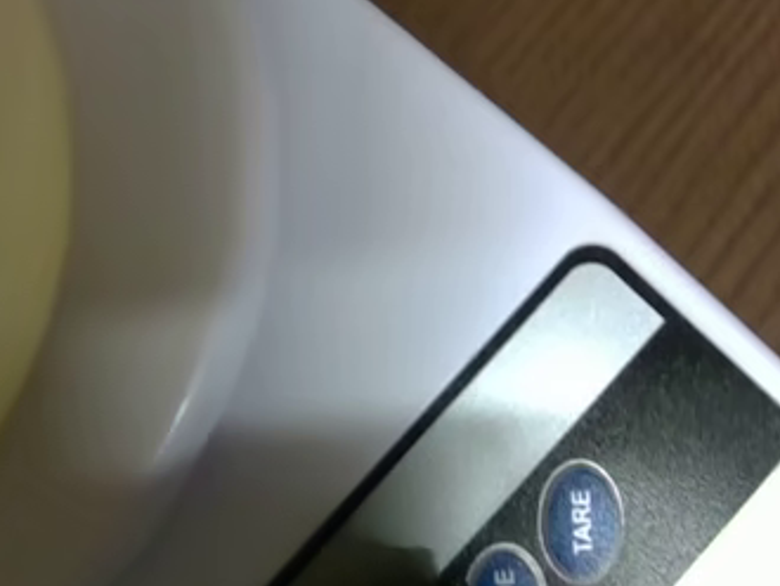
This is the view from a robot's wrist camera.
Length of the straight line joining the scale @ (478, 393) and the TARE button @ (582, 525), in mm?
21 mm
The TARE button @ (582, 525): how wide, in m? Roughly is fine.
0.01 m
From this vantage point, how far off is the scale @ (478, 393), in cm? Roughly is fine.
10 cm
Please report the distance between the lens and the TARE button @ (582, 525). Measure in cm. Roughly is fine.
10 cm
